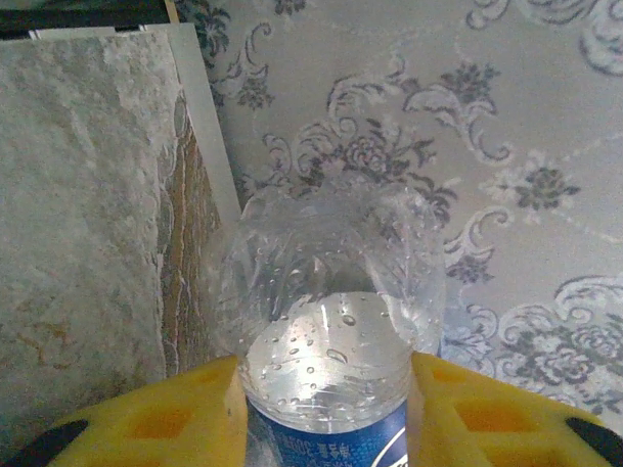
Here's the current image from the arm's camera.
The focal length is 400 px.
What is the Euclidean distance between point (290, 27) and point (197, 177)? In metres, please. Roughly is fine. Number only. 0.05
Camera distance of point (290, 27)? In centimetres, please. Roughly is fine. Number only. 11
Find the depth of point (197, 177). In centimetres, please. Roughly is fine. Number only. 10
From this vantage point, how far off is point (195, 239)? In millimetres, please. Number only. 102
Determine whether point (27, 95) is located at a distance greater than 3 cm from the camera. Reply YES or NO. YES.
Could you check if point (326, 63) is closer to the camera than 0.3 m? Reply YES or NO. YES.
